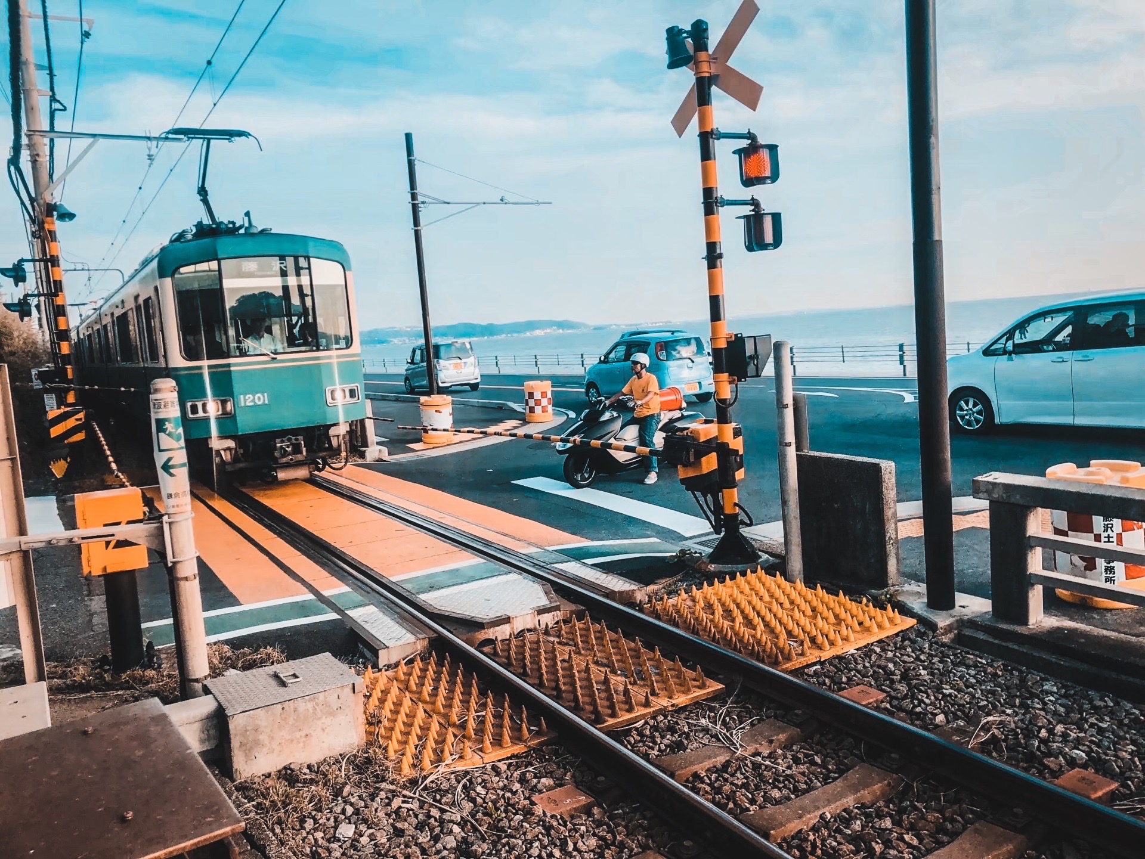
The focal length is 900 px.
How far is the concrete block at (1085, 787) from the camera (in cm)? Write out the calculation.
Edge pixels: (1060, 776), (1110, 796)
Real size ≈ 22.5 cm
Size in the image = √((1110 - 1060)² + (796 - 776)²) = 54 px
Depth = focal length × real size / size in the image = 900 × 22.5 / 54 = 375.0 cm
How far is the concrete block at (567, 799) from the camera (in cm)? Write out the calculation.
Edge pixels: (541, 808), (592, 797)
Real size ≈ 22.8 cm
Size in the image = √((592 - 541)² + (808 - 797)²) = 52 px
Depth = focal length × real size / size in the image = 900 × 22.8 / 52 = 394.6 cm
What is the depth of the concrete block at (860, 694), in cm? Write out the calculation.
Edge pixels: (841, 690), (879, 705)
Real size ≈ 20.8 cm
Size in the image = √((879 - 841)² + (705 - 690)²) = 41 px
Depth = focal length × real size / size in the image = 900 × 20.8 / 41 = 456.6 cm
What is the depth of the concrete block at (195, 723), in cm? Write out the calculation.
Edge pixels: (199, 696), (199, 752)
Real size ≈ 26.6 cm
Size in the image = 752 - 696 = 56 px
Depth = focal length × real size / size in the image = 900 × 26.6 / 56 = 427.5 cm
